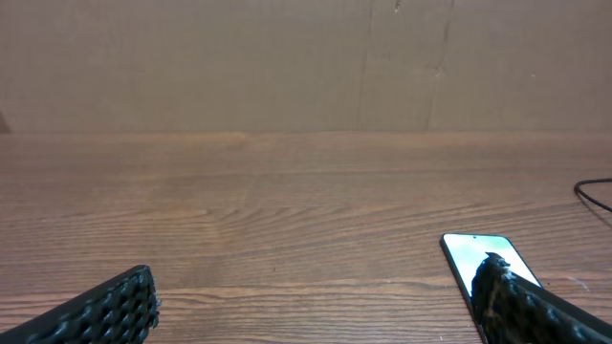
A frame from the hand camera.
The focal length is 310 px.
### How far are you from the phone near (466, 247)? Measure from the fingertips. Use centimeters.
approximately 29.5 centimeters

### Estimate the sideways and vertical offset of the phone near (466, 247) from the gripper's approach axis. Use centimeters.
right 17.0 centimeters and down 14.6 centimeters

